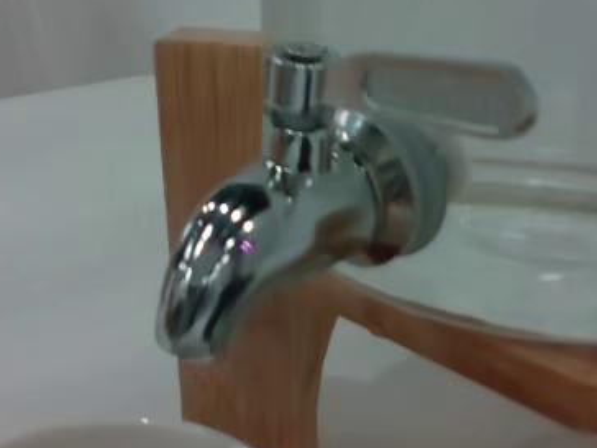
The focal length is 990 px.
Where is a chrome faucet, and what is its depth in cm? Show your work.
Pixel: (348, 182)
Edges: (171, 352), (425, 59)
Size in the image = sqrt((425 - 171)^2 + (352 - 59)^2) = 388 px
Real size: about 7.0 cm
Distance = focal length * real size / size in the image = 990 * 7.0 / 388 = 17.9 cm
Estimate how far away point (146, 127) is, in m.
0.642
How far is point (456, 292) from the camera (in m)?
0.218
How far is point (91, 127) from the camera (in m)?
0.639
